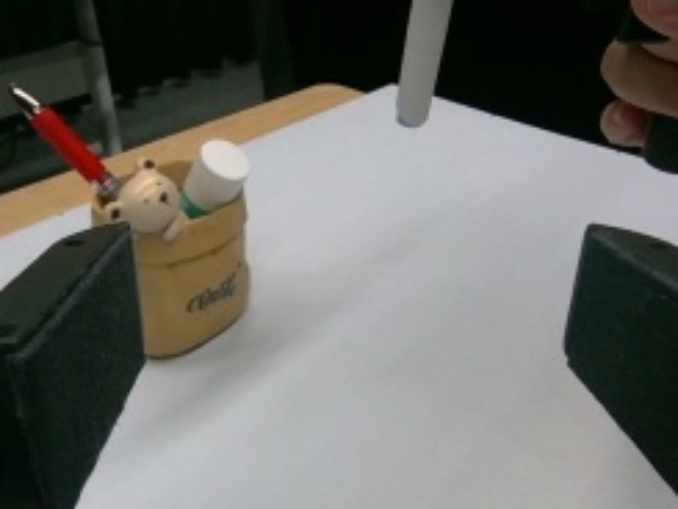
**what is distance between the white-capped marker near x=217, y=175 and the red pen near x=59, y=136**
7.7 centimetres

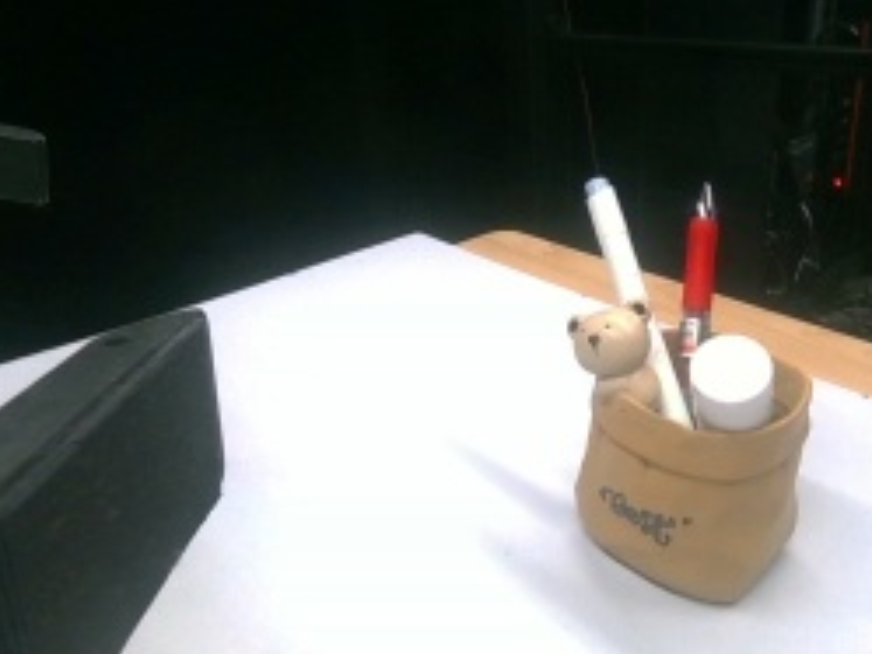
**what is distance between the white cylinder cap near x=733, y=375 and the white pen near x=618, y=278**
7.9 centimetres

